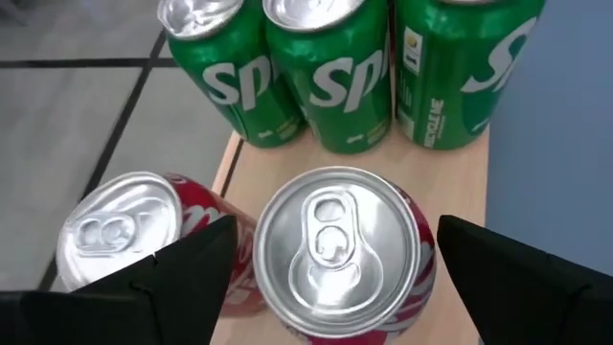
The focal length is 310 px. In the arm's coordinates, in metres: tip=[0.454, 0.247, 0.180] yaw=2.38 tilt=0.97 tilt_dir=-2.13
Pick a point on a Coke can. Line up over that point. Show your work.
Coke can: at (334, 250)
Spot straight below the gripper: (338, 229)
Error right in the picture ≈ 0.001 m
Error up in the picture ≈ -0.013 m
Picture right, in the arm's axes = (cos(yaw), sin(yaw)) = (cos(2.38), sin(2.38)) = (-0.724, 0.690)
Picture up, in the arm's axes = (-sin(yaw), cos(yaw)) = (-0.690, -0.724)
Move = error right × picture right + error up × picture up = 0.001 × (-0.724, 0.690) + (-0.013) × (-0.690, -0.724) = (0.008, 0.010) m
New position = tip + move = (0.454, 0.247) + (0.008, 0.010) = (0.462, 0.257) m
Distance to move = √(0.008² + 0.010²) = 0.013 m
Lined up already (within 0.02 m)? 0.013 < 0.02, so yes
